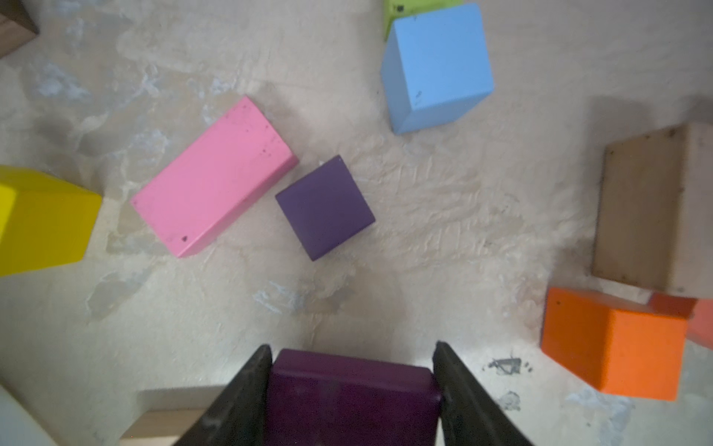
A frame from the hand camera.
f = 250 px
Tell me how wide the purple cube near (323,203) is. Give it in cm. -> About 3.0 centimetres
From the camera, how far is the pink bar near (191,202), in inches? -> About 3.9 inches
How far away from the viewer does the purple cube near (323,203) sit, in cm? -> About 10.1 centimetres
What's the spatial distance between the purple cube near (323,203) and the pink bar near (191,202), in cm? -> About 5.2 centimetres
